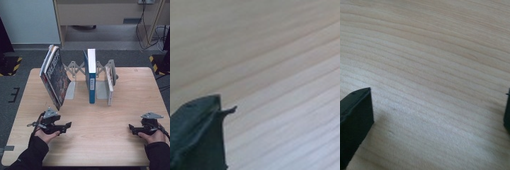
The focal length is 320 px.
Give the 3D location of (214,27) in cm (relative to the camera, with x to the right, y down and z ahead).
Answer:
(-2.4, -3.5, 20.5)

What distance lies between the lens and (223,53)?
0.194 m

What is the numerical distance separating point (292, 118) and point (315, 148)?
0.020 metres

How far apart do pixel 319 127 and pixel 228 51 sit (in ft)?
0.229

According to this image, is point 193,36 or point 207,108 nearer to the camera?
point 207,108

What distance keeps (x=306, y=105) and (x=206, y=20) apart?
0.083 meters

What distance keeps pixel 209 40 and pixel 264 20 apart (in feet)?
0.128

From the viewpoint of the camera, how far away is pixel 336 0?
0.229 meters

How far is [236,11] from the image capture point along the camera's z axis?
214 millimetres

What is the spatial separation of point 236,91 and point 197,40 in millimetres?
42

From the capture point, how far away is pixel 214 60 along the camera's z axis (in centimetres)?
19.0

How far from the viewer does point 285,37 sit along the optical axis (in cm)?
20.4

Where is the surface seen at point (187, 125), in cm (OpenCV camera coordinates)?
(-1.6, 1.0, 8.2)

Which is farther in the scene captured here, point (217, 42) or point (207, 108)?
point (217, 42)

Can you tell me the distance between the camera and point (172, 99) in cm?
17.4

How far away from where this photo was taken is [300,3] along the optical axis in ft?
0.735

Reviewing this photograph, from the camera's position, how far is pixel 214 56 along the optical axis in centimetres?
19.2

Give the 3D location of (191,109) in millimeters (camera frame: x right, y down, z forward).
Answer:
(-17, 7, 91)

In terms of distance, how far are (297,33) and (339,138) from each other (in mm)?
75

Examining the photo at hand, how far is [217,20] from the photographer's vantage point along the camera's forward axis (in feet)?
0.683
